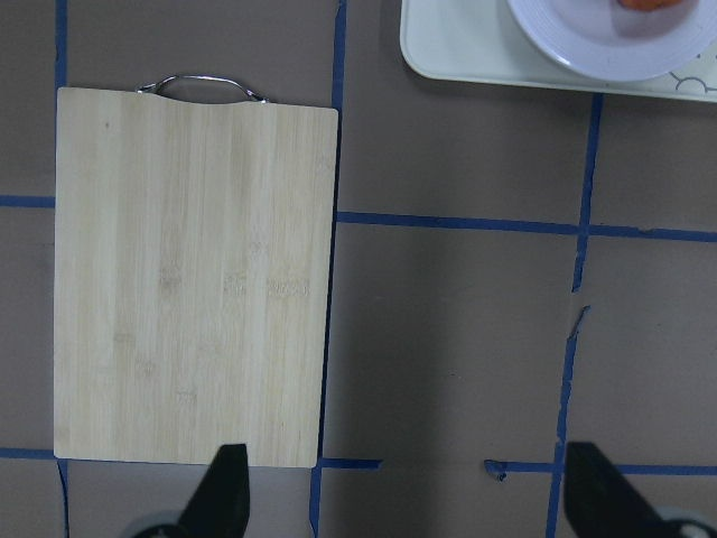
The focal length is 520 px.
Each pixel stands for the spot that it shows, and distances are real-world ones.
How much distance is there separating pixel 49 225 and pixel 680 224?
0.588 meters

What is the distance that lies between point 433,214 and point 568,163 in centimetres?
13.6

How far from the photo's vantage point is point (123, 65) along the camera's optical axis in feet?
1.484

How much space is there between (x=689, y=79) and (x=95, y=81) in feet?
1.771

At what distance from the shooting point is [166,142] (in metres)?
0.452

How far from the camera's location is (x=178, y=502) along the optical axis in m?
0.501

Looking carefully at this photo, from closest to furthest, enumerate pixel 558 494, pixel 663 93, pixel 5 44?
pixel 5 44 < pixel 663 93 < pixel 558 494

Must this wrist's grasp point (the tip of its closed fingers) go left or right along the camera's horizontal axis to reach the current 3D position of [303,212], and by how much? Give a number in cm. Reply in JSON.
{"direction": "left", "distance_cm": 6.6}

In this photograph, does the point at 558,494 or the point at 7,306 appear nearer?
the point at 7,306

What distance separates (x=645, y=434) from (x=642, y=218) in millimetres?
218

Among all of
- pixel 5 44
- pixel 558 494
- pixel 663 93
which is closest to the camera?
pixel 5 44

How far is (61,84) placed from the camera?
0.451 meters

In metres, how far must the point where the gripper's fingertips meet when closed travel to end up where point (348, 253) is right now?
0.332

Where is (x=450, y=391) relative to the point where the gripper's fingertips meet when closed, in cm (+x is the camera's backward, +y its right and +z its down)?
(-34.4, 7.3, 6.2)

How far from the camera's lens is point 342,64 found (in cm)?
46.4

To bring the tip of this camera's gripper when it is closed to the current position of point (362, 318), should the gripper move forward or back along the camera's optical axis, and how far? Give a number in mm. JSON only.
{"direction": "forward", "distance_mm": 331}

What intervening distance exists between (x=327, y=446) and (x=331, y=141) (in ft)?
0.950

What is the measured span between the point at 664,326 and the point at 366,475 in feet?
1.076

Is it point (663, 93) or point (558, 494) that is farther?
point (558, 494)

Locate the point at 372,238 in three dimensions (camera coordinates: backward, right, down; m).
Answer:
(-0.483, 0.008, -0.028)

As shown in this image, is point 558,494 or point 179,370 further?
point 558,494

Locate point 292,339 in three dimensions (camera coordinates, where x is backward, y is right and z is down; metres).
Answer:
(-0.479, -0.065, 0.066)

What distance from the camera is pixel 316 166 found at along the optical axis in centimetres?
46.2

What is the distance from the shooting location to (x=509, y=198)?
19.13 inches

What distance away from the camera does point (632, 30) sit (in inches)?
18.53

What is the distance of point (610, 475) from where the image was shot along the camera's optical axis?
0.124 m

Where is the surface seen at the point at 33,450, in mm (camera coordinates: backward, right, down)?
(-487, -312, 172)
